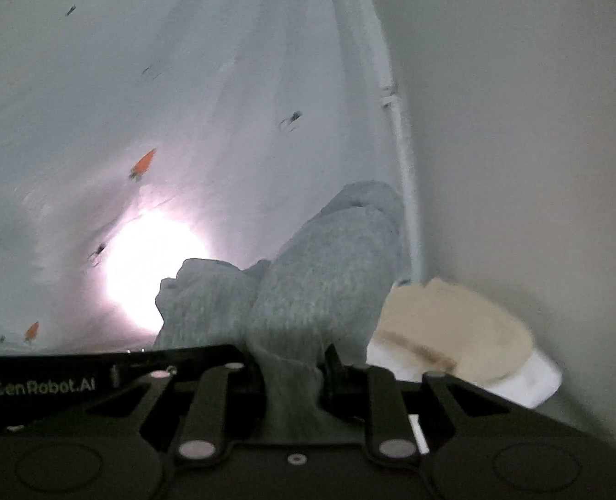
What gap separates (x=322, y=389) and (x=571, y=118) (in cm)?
38.1

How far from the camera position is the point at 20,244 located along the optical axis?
552mm

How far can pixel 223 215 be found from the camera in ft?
2.034

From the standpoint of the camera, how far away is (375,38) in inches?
23.28

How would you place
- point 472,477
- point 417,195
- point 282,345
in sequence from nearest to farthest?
point 472,477 → point 282,345 → point 417,195

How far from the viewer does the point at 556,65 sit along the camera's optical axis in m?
0.256

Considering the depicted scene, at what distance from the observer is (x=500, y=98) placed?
0.375 meters

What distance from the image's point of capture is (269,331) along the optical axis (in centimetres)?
11.0

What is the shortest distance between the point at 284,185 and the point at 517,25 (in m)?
0.479

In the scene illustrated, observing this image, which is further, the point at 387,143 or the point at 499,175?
the point at 387,143

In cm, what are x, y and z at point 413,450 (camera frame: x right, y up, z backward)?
(2.1, -3.8, -5.5)

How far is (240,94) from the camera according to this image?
58.0 centimetres

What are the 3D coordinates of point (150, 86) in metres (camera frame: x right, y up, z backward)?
(-0.298, 0.320, -0.548)

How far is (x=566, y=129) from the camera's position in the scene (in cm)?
28.1

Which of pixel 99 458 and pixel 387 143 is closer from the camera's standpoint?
pixel 99 458

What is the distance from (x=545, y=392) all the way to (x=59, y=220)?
0.865 m

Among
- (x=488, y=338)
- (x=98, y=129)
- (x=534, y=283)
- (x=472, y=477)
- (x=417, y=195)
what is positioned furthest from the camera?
(x=417, y=195)

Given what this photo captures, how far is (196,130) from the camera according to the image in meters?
0.580

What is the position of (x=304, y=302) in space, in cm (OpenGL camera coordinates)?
(-0.1, -1.8, -11.3)

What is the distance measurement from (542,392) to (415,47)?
22.63 inches

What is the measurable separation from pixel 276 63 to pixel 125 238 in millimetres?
446

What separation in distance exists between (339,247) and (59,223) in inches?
26.83

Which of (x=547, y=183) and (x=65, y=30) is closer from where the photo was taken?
(x=547, y=183)
